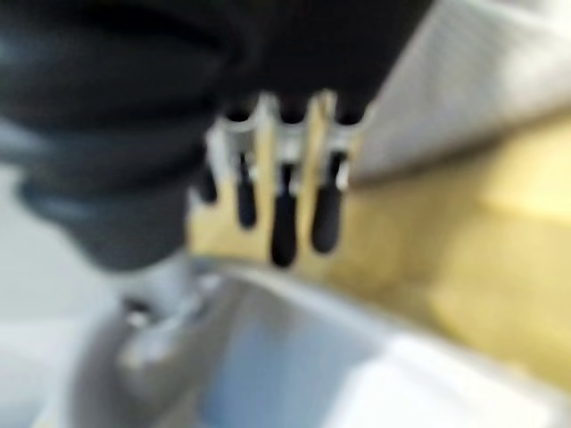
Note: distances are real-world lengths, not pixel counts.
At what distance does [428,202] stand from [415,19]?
137 mm

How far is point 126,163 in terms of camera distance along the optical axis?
0.061 meters

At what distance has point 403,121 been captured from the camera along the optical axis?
18.8cm

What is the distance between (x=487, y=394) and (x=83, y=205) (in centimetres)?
14.2

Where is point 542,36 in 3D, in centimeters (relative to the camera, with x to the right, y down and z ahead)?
(14.1, -10.0, 14.3)

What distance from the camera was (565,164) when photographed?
0.133m

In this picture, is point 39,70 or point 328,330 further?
point 328,330

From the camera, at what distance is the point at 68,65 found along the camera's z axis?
41 mm

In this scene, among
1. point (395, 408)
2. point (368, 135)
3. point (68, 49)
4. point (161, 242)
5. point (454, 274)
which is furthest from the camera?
point (368, 135)

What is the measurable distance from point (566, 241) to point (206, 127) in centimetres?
16.3

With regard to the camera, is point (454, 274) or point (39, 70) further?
point (454, 274)

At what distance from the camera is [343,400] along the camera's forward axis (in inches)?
5.60

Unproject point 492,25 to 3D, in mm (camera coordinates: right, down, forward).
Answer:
(127, -117, 160)

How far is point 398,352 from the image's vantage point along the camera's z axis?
0.400 ft

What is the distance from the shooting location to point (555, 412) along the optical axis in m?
0.088

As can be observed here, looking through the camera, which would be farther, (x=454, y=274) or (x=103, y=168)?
(x=454, y=274)

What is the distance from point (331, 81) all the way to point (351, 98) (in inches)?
0.44

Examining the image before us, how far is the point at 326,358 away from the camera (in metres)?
0.153

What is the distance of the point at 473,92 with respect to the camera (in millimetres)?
161

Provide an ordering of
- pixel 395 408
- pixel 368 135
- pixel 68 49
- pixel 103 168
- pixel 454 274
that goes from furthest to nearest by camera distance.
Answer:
pixel 368 135, pixel 454 274, pixel 395 408, pixel 103 168, pixel 68 49

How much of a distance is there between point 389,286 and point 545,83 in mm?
132

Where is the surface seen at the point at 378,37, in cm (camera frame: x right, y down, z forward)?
(2.4, -4.2, 6.3)
